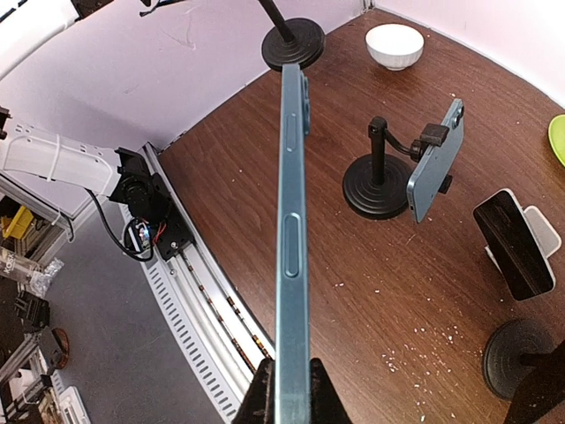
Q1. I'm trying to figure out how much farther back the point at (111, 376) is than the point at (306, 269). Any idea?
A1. about 35 cm

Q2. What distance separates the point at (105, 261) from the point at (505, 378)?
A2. about 71 cm

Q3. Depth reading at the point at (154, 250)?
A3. about 51 cm

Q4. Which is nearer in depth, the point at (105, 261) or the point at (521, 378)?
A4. the point at (521, 378)

